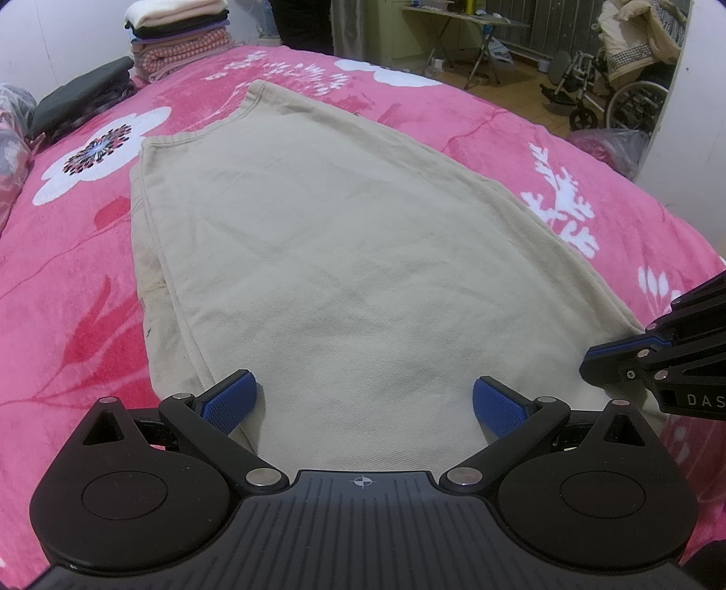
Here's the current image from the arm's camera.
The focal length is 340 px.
farther of the spot at pixel x=169, y=363 and the spot at pixel x=479, y=88	spot at pixel x=479, y=88
the spot at pixel x=169, y=363 ↔ the spot at pixel x=446, y=150 distance (millimetres)	264
the spot at pixel x=326, y=173 z distance from camera (millimetres)	228
the spot at pixel x=326, y=173 to the spot at pixel x=479, y=88 dist (millimetres)	1971
the spot at pixel x=490, y=398 depth (from camera) (millimetres)	122
deeper of the spot at pixel x=446, y=150 and the spot at pixel x=500, y=363	spot at pixel x=446, y=150
measured depth of the spot at pixel x=374, y=336 (millimetres)	160
